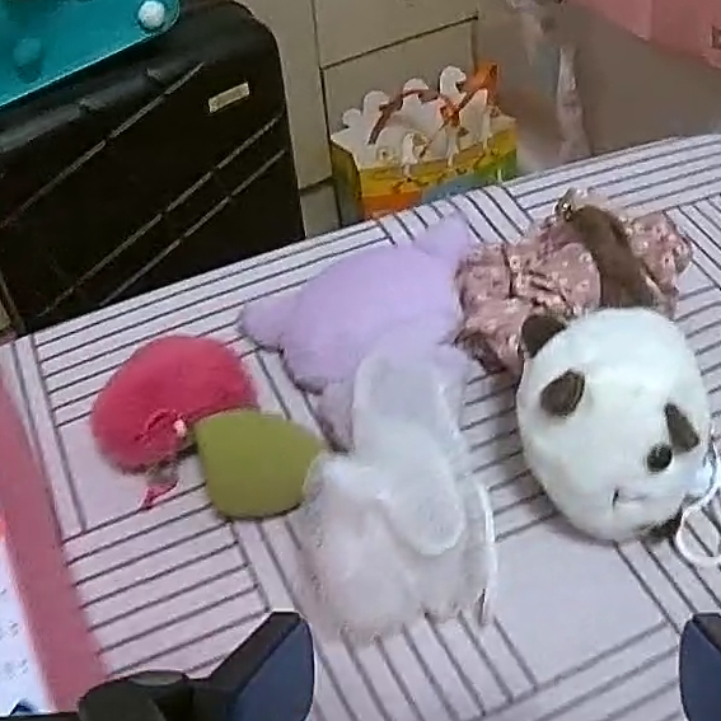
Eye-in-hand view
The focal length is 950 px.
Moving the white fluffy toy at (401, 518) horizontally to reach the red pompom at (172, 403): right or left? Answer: left
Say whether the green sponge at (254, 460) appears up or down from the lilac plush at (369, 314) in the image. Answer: down
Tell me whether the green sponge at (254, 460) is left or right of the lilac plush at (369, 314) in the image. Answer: left
